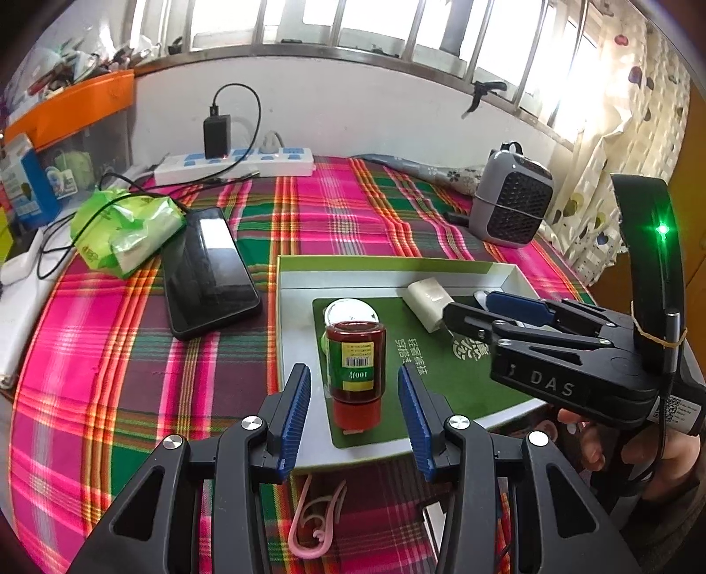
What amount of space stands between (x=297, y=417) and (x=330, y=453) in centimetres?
6.8

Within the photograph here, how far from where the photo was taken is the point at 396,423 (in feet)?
0.52

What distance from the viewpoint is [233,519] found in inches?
1.61

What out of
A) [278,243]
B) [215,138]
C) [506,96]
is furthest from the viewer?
[506,96]

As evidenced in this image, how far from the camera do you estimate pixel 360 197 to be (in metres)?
0.36

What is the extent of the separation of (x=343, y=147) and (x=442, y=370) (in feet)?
1.48

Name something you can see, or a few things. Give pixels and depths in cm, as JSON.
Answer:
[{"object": "phone", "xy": [207, 272], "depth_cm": 20.5}, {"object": "red-brown bottle", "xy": [355, 371], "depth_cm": 12.8}, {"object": "green-rimmed box tray", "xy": [388, 264], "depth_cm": 21.9}]

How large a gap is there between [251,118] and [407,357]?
48.0 cm

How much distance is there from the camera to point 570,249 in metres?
0.55

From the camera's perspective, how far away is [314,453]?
0.14m

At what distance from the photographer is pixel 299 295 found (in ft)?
0.70

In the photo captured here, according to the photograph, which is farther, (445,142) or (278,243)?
(445,142)

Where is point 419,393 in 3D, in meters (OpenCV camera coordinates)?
(0.025, 0.034, 0.094)

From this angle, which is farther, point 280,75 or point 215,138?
point 280,75

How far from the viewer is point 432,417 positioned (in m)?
0.08

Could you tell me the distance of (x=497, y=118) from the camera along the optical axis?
43.3 centimetres

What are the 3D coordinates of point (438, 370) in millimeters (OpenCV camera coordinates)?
(64, 52, 190)

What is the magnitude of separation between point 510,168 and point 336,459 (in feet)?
1.12
